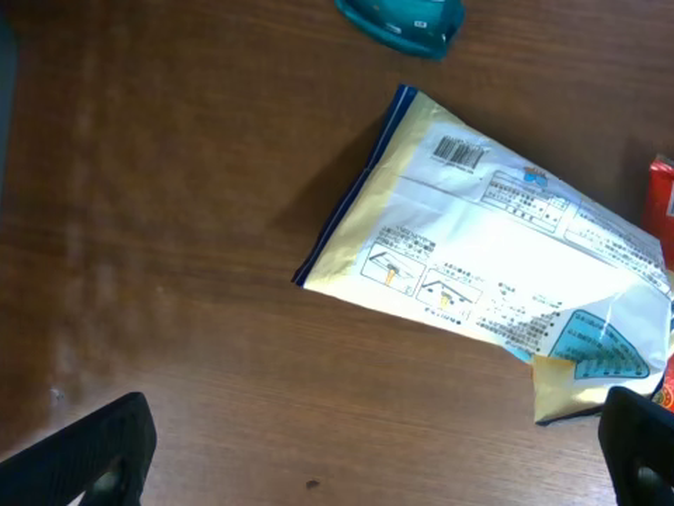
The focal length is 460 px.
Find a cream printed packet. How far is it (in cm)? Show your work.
Location: (492, 252)
Edges: (354, 185), (666, 365)
Size in the image = sqrt((666 - 354)^2 + (365 - 185)^2) = 360 px
Real size: about 18.2 cm
Depth = focal length * real size / size in the image = 460 * 18.2 / 360 = 23.3 cm
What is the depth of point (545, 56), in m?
0.279
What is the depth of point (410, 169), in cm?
24.6
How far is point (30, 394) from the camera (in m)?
0.309
